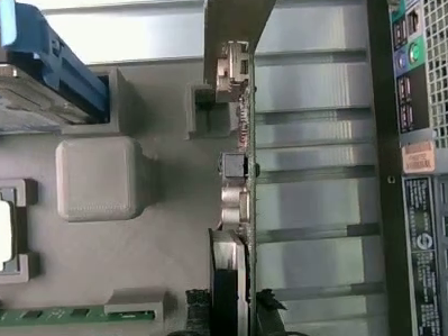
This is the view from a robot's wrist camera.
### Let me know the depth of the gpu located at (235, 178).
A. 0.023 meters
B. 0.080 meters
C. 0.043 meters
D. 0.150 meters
D

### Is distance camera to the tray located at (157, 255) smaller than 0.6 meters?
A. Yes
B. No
A

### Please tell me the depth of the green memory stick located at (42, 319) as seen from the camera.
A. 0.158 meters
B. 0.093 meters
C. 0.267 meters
C

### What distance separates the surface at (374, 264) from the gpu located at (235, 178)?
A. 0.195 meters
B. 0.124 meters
A

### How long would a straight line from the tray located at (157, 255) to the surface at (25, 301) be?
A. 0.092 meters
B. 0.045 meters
A

